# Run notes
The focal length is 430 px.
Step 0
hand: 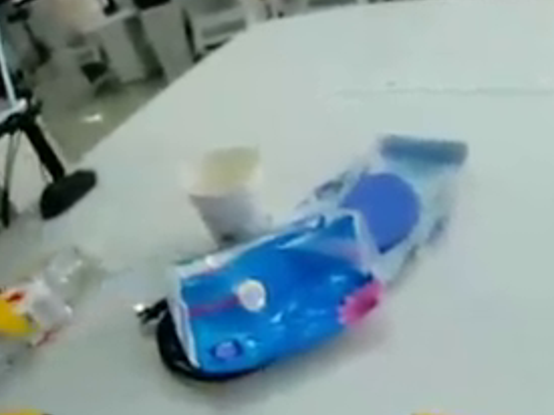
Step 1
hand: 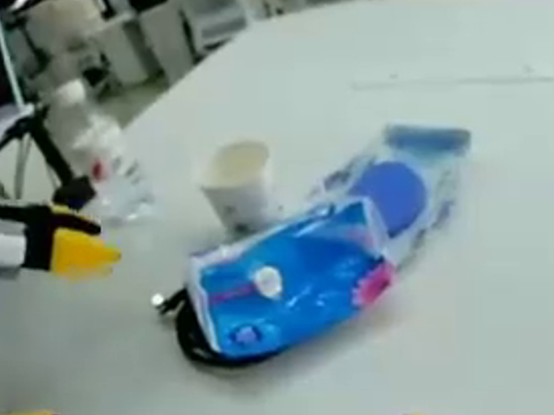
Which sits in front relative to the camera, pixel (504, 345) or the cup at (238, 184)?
pixel (504, 345)
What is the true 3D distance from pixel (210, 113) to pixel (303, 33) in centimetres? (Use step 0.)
41.1
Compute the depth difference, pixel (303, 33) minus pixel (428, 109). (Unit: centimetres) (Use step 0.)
45.1
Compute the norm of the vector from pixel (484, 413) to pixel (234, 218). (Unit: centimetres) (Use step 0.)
22.2
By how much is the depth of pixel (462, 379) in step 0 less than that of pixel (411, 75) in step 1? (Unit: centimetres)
34.7
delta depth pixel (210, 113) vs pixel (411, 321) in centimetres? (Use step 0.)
40.3
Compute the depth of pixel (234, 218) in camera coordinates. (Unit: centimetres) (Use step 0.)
32.3
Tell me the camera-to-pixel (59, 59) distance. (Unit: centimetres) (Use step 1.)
398.8
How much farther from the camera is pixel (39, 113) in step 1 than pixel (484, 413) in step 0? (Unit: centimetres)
38.3
